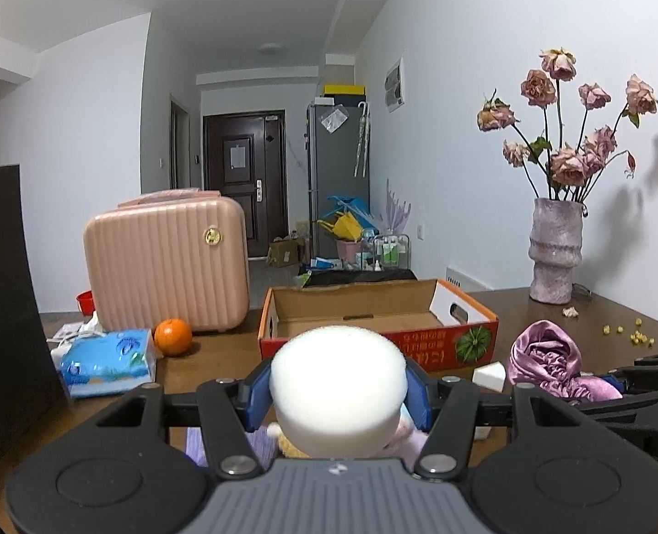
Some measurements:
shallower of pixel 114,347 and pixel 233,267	pixel 114,347
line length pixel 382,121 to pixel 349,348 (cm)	278.6
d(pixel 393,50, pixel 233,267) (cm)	234.1
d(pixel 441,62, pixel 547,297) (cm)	139.9
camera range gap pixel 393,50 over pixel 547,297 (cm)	147.7
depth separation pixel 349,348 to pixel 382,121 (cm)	246.8
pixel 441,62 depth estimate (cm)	148.2
